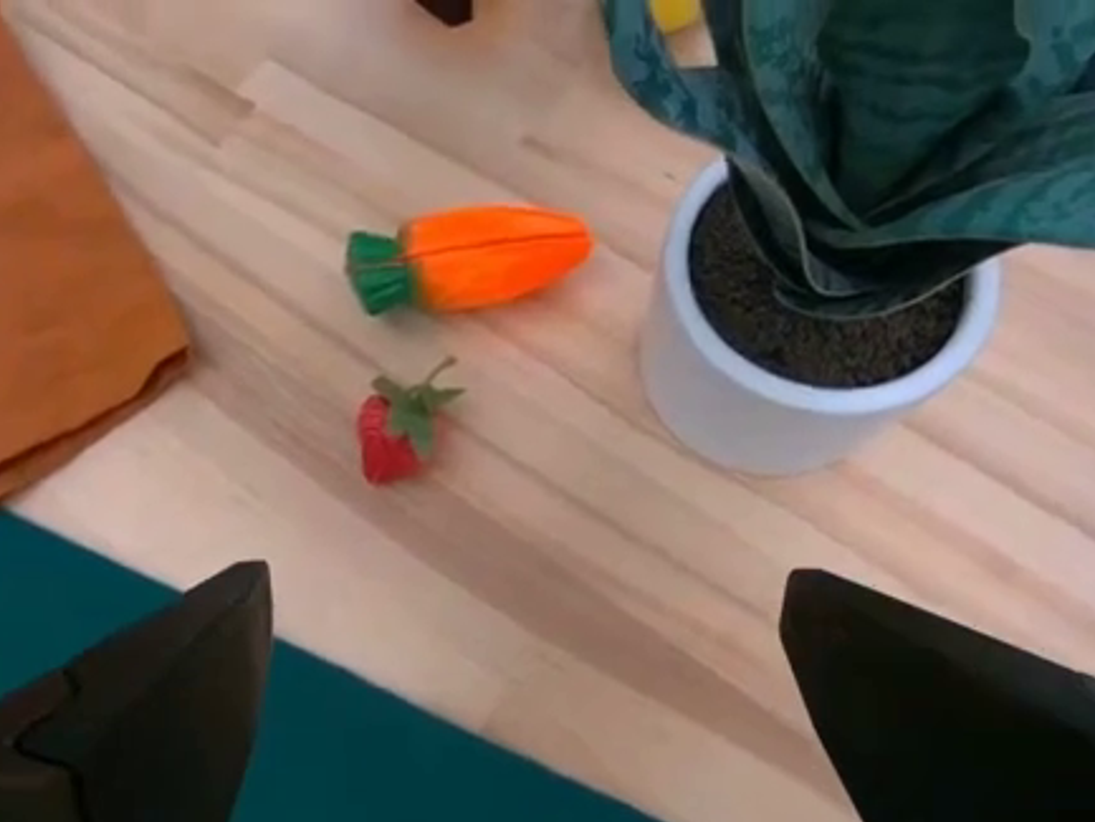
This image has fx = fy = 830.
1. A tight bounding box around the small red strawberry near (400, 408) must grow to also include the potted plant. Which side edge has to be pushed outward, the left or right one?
right
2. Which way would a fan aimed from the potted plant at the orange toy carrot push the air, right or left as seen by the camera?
left
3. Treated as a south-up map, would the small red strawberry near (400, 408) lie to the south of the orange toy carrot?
no
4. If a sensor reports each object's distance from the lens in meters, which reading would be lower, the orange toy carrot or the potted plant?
the potted plant
